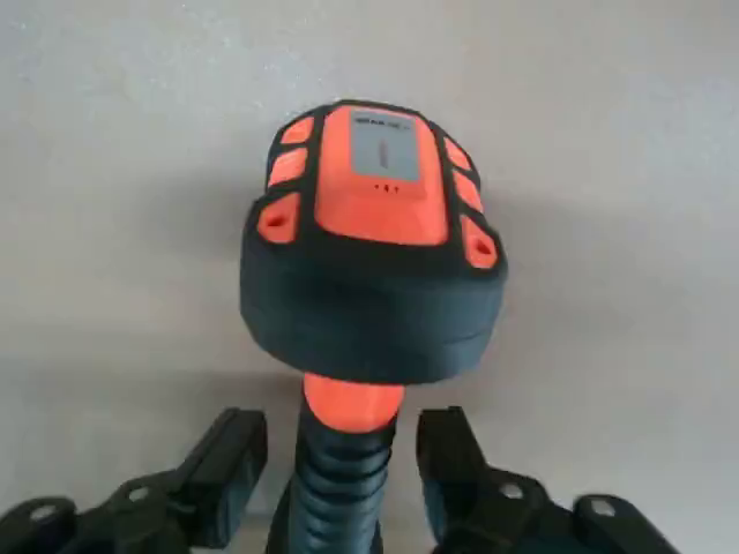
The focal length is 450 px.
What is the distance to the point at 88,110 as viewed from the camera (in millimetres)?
166

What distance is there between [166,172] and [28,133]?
0.05 meters

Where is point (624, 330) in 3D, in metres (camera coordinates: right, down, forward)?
(0.118, 0.023, 0.209)

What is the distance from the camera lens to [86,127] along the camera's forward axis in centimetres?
16.8

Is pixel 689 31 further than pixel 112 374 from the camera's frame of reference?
No

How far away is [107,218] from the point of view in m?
0.18

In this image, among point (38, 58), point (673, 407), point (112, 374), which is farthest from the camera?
point (673, 407)

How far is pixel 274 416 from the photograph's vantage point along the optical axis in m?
0.21

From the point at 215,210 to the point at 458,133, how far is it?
0.337 feet

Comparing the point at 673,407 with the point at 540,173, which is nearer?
the point at 540,173

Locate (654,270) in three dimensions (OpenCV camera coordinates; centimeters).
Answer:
(12.8, -0.5, 20.1)

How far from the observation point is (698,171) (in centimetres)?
18.9

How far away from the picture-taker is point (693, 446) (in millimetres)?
233

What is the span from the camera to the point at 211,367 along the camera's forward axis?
0.658 ft

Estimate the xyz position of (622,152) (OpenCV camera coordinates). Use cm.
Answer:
(10.4, -5.4, 18.5)

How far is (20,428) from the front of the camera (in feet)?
0.67

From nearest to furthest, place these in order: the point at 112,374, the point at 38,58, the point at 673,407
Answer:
the point at 38,58 → the point at 112,374 → the point at 673,407

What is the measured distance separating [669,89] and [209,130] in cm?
18.3

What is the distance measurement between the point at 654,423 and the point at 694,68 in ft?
0.55

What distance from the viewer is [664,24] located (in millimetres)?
171

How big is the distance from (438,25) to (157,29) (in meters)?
0.10
